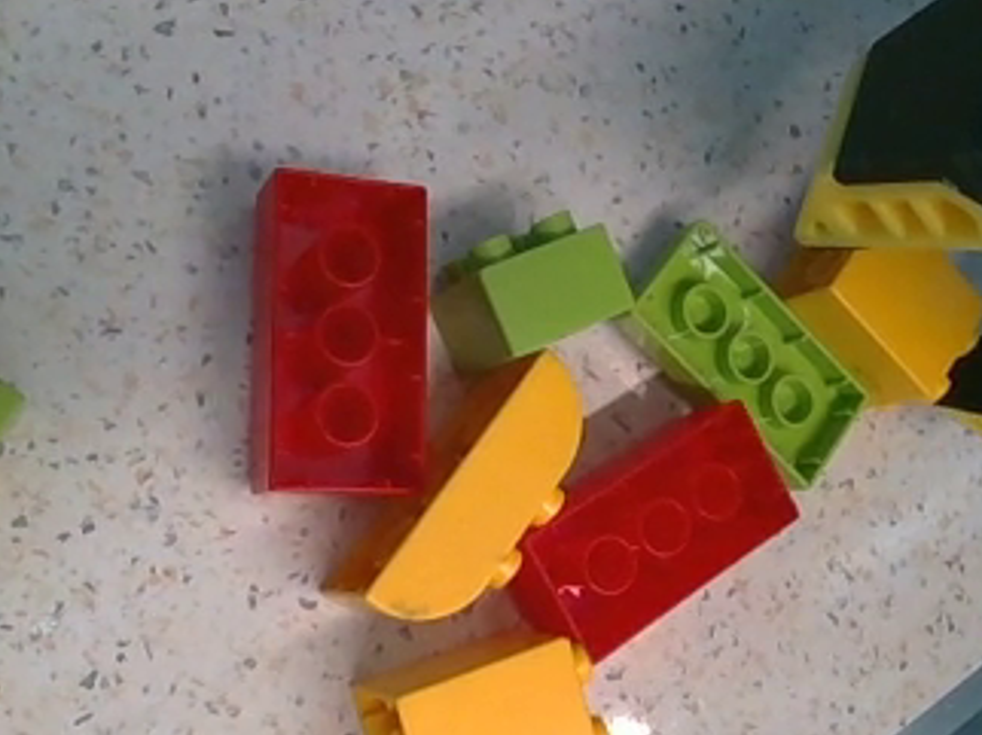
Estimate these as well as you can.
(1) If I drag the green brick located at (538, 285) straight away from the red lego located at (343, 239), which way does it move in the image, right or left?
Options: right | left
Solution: right
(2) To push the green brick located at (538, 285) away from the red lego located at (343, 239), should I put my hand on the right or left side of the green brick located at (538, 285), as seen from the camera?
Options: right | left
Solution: left
